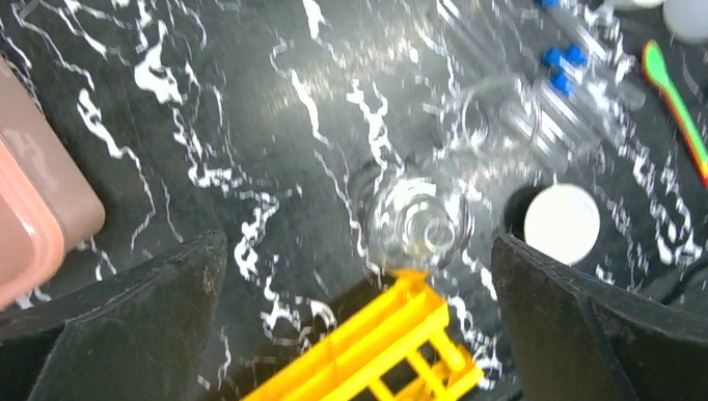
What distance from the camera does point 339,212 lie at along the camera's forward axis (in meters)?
0.358

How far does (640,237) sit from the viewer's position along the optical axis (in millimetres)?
399

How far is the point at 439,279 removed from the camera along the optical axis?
37.6cm

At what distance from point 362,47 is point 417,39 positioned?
4.5 cm

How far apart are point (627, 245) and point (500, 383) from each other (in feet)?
0.552

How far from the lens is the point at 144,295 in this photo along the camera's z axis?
97 mm

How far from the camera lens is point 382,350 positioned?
0.299m

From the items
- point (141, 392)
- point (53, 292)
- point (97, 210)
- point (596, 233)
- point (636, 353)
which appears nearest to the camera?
point (636, 353)

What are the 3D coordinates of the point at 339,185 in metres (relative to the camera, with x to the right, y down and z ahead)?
(-0.011, -0.012, 0.356)

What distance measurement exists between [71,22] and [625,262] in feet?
1.606

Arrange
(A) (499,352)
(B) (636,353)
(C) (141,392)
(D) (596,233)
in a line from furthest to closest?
(A) (499,352) → (D) (596,233) → (C) (141,392) → (B) (636,353)

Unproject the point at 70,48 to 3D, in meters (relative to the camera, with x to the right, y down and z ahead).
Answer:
(-0.202, -0.108, 0.318)

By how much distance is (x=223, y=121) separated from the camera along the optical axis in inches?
13.32

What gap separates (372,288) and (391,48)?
19.3 cm

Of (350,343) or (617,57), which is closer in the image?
(350,343)

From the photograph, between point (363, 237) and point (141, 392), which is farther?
point (363, 237)

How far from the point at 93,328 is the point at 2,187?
0.189 metres

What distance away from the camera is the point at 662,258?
405 mm

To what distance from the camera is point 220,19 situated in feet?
1.082

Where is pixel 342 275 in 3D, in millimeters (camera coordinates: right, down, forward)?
(-9, 60, 364)

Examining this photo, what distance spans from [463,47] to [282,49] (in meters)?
0.144

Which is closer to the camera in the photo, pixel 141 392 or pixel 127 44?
pixel 141 392

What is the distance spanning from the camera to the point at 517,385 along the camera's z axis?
0.400 metres
